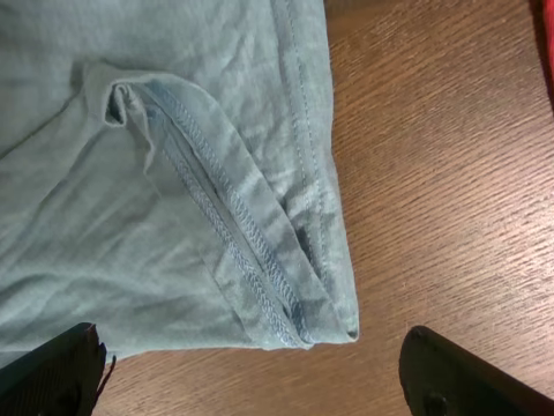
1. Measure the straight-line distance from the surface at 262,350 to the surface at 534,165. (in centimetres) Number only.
15.1
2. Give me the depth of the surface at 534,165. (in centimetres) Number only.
16.6
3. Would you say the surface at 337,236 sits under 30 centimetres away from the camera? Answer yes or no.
Yes
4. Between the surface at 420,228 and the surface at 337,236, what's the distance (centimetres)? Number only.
4.0
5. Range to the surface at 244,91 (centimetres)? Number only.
16.2
